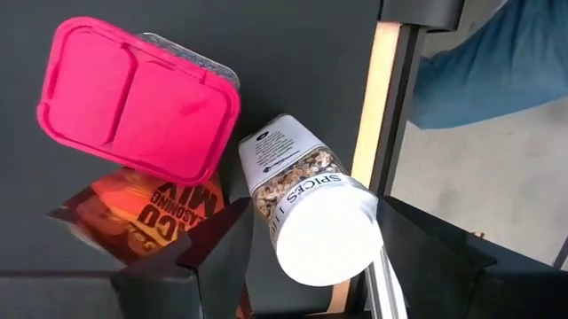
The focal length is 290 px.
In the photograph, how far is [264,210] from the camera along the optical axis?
4.59 inches

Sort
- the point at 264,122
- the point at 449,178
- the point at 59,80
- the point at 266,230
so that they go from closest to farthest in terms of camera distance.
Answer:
the point at 59,80, the point at 264,122, the point at 266,230, the point at 449,178

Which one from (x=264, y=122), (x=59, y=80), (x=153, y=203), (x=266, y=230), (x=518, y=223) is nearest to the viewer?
(x=59, y=80)

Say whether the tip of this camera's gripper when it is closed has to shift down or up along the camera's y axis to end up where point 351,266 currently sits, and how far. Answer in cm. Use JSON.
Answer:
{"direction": "down", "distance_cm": 2.1}

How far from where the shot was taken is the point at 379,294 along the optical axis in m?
0.215

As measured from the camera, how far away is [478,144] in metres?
1.036

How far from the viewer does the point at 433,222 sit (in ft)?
0.265

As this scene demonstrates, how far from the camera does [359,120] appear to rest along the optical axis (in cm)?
20.3

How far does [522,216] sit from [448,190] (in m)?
0.401

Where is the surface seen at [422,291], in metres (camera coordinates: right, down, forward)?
(0.037, 0.035, 0.077)

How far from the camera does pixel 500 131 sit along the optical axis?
1.029m

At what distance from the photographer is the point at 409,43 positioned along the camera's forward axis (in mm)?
188

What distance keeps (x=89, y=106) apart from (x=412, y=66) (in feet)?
0.607

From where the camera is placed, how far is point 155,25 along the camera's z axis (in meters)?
0.164

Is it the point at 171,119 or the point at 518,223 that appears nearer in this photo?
the point at 171,119

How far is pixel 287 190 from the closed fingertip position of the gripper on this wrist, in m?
0.013

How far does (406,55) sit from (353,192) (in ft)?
0.437

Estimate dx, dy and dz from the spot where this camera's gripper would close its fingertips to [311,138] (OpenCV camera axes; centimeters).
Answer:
(0.2, -3.1, 2.9)

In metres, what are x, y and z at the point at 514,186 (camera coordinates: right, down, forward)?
(0.906, 0.096, 1.132)

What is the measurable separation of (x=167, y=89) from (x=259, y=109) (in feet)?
0.304

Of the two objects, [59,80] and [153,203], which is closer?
[59,80]

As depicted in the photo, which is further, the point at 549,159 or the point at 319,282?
the point at 549,159

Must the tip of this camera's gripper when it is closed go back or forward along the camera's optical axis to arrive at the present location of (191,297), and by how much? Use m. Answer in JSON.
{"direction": "back", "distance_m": 0.053}

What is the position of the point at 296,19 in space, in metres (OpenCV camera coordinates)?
(0.006, -0.086, 0.173)

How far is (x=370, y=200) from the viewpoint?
102 millimetres

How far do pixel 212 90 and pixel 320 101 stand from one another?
104 mm
